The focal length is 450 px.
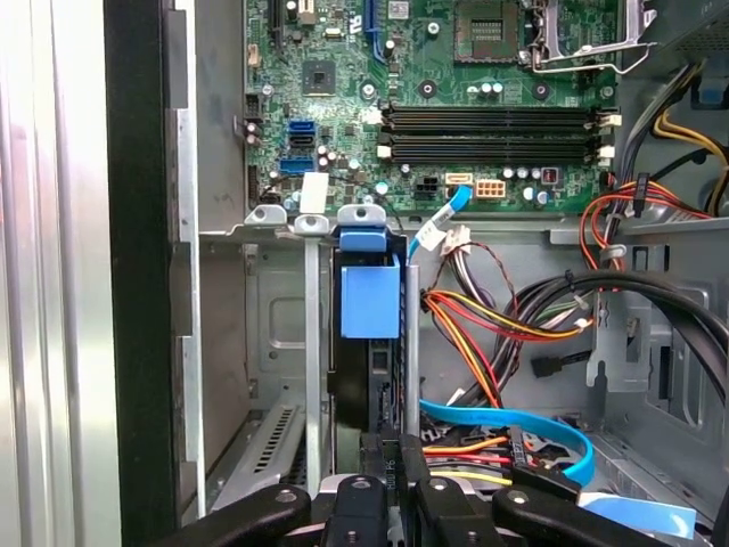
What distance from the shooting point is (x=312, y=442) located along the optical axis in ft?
0.556

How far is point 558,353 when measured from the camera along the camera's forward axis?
0.320 meters

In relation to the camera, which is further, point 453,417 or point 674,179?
point 674,179

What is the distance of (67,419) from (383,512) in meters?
0.321

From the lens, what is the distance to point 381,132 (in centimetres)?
27.7

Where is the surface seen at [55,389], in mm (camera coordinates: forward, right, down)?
(323, -224, 79)

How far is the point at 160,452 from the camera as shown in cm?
15.0

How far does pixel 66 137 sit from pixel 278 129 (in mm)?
153

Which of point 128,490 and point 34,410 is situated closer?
point 128,490

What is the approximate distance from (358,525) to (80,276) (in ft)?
1.016

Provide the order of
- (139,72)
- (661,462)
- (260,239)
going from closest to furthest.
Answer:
1. (139,72)
2. (260,239)
3. (661,462)

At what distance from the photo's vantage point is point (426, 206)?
0.985 feet

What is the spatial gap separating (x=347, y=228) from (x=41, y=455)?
317 mm

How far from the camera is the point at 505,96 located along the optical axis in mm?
295

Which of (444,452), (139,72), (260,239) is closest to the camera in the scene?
(139,72)

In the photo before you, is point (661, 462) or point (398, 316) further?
point (661, 462)

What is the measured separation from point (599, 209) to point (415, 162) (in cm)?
12.0

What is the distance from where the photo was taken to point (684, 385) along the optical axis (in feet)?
0.786

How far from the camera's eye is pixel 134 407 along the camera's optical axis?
0.148 m

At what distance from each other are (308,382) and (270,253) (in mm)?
164

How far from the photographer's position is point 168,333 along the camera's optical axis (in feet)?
0.484

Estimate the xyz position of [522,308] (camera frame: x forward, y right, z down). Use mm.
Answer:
(271, 95, 17)

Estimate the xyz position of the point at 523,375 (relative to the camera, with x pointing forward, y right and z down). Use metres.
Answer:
(0.323, 0.114, 0.069)
